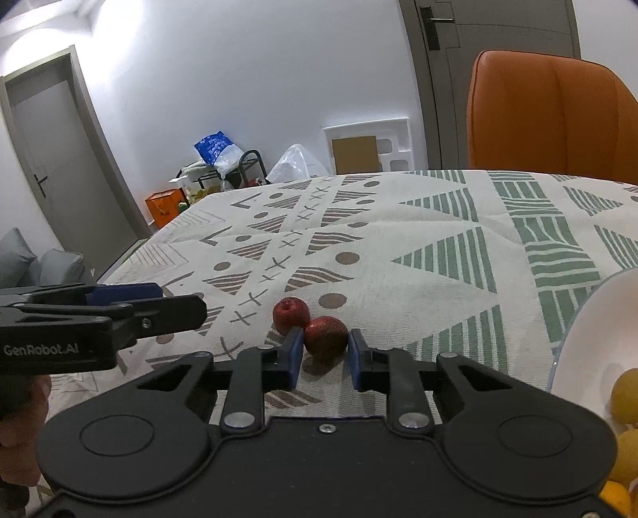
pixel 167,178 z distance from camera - 215.5 cm
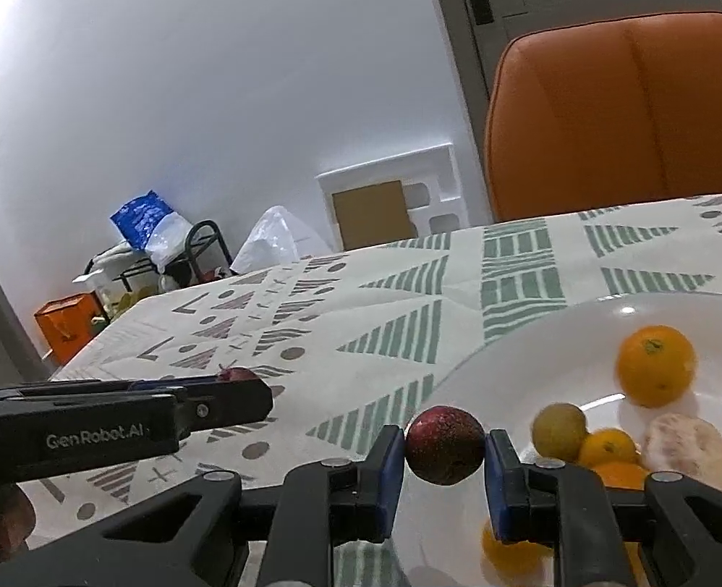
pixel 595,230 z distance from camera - 41.1 cm
